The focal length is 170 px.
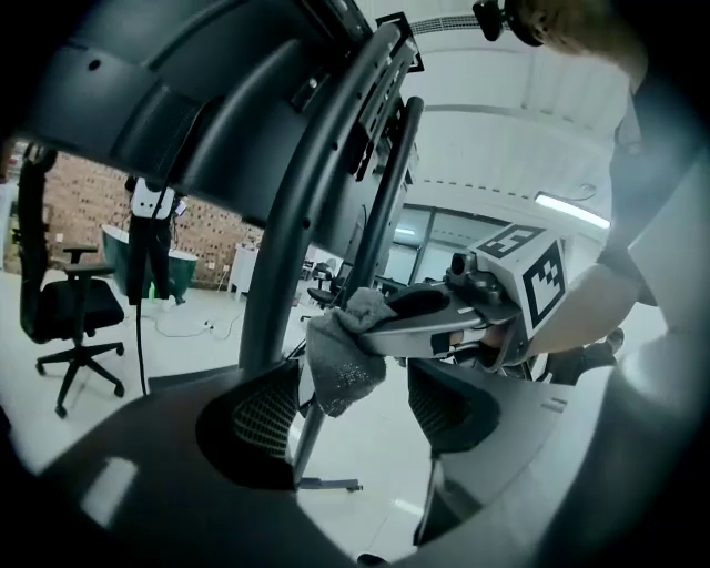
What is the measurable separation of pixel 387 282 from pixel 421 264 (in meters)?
0.76

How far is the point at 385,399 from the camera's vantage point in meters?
1.27

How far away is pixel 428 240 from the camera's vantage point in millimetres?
3112

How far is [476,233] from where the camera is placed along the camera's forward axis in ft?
8.98

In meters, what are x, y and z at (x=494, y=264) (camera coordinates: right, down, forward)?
(0.113, -0.014, 0.111)

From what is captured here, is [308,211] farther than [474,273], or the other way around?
[308,211]

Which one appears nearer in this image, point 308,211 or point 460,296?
point 460,296

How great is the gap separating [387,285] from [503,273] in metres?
3.47

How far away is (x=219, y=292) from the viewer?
229.0 cm

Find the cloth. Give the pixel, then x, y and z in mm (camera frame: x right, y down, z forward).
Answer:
(345,361), at (-6, 65, 129)

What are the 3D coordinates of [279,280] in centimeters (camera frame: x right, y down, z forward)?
(-7.5, -0.1, 16.1)

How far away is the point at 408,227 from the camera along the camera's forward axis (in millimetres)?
3379

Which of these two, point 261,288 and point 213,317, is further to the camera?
point 213,317

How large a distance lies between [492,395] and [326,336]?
11.6cm

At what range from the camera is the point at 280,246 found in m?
0.16

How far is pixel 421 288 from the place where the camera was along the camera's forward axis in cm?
17.4

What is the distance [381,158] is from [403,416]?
1.63 meters

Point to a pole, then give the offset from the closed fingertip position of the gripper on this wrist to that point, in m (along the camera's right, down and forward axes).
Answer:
(283,244), offset (-0.077, -0.090, 0.047)

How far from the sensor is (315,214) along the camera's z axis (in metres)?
0.17
